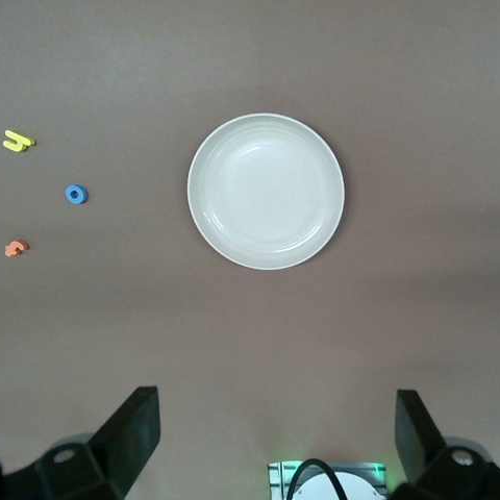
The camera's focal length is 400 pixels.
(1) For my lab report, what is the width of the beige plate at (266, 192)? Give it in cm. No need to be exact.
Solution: 20 cm.
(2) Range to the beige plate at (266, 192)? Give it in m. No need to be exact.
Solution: 0.53 m.
